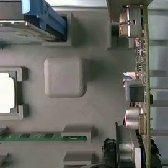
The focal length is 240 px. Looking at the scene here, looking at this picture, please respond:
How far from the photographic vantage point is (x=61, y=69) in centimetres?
17.6

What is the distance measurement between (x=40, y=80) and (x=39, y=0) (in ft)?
0.539

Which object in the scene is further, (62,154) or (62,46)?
(62,154)

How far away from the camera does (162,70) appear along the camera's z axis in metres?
0.309

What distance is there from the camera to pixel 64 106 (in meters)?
0.322

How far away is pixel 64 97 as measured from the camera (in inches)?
7.06

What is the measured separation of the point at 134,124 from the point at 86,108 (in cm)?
18.2

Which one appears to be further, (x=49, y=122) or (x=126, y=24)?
(x=49, y=122)

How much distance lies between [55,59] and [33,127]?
6.82 inches

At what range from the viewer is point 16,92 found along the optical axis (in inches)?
12.44

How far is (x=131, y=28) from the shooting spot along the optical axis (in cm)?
12.1

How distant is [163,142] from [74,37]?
179 mm

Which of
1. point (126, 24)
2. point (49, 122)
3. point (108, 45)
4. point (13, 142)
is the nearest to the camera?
point (126, 24)

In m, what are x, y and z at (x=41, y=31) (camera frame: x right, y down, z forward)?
(-0.035, -0.043, 0.208)

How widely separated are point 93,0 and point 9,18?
0.170 meters

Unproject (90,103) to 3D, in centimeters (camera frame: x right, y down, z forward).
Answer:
(1.0, 2.5, 31.8)

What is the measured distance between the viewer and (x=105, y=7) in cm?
31.1

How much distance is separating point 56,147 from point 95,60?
0.404 ft

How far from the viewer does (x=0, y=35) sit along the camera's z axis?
9.10 inches

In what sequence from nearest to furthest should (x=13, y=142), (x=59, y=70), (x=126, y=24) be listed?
(x=126, y=24), (x=59, y=70), (x=13, y=142)

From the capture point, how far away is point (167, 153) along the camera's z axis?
1.040 ft

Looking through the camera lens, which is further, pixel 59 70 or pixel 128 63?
pixel 128 63

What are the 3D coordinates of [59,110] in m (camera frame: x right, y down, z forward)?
(-0.030, 0.033, 0.323)
